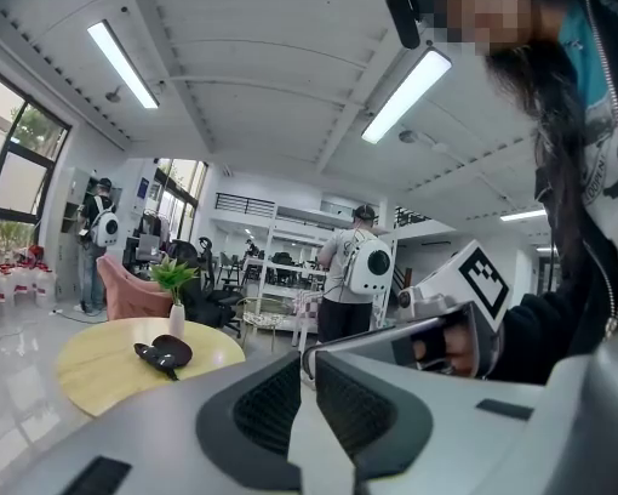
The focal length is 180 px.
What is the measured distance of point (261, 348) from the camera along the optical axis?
6.440 ft

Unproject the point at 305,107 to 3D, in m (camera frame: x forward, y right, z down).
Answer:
(1.923, -0.027, -1.673)

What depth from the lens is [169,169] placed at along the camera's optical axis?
4.367 meters

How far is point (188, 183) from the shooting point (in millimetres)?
5478

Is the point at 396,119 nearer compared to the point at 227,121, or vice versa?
the point at 396,119

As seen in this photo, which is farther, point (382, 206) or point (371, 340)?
point (382, 206)

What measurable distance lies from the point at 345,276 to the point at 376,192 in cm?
254.2

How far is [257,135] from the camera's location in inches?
100.29

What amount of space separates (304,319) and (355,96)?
89.94 inches

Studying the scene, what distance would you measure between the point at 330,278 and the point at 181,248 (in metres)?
1.274

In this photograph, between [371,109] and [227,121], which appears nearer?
[371,109]

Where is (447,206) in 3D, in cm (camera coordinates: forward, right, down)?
(356.2, 310.4, -96.2)

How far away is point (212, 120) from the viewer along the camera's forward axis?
2202 millimetres

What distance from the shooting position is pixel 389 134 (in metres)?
2.113

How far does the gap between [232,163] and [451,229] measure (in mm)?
5446

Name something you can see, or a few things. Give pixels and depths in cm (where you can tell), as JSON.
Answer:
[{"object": "dark glasses", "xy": [152, 353]}, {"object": "small white vase", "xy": [177, 314], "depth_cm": 53.5}]

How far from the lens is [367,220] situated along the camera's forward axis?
1.589 metres

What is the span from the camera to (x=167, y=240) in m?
4.084
